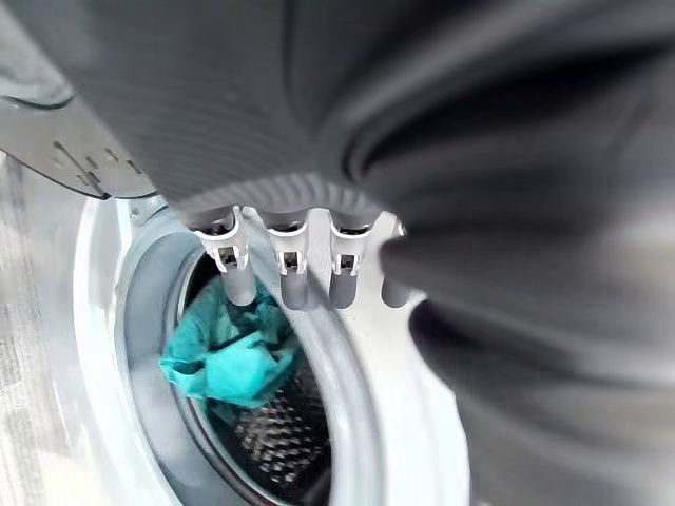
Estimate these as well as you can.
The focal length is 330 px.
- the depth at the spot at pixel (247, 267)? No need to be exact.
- 6 inches.
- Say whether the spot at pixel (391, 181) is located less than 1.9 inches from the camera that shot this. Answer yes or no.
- No.
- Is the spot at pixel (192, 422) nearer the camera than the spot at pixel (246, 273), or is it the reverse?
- The spot at pixel (246, 273).
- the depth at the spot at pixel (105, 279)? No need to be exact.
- 16 inches.
